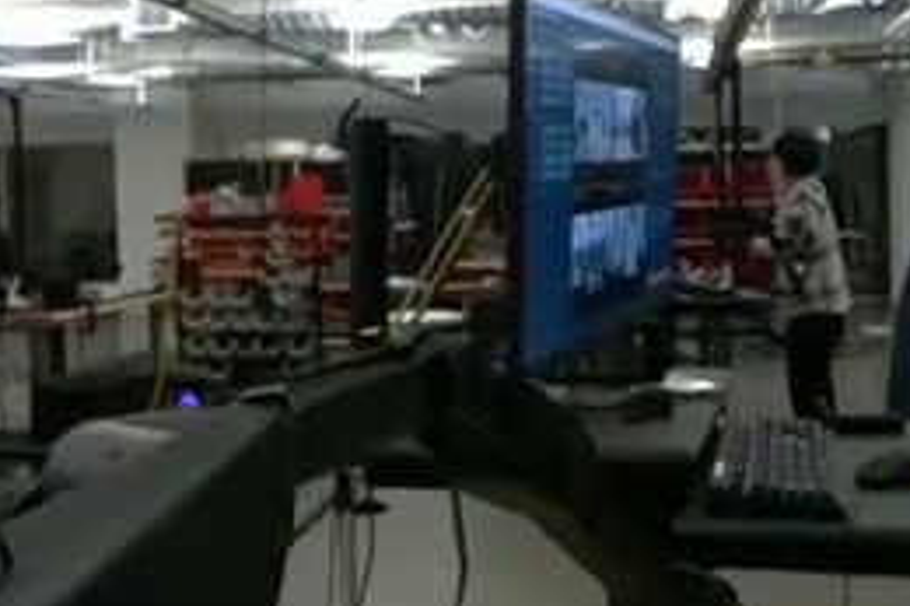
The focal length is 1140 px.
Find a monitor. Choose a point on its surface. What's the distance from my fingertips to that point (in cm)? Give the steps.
Where the fingertips would meet: pixel (661, 434), depth ≈ 11.0 cm
Monitor: pixel (589, 173), depth ≈ 139.6 cm
Ahead = object depth − fingertip depth = 139.6 − 11.0 = 128.6 cm
Right of the fingertips ≈ 3.1 cm
Down from the fingertips ≈ -9.5 cm
Distance = √(ahead² + right² + down²) = √(128.6² + 3.1² + (-9.5)²) = 129.0 cm
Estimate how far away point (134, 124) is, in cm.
575.6
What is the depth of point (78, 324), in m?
4.779
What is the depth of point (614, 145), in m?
1.494
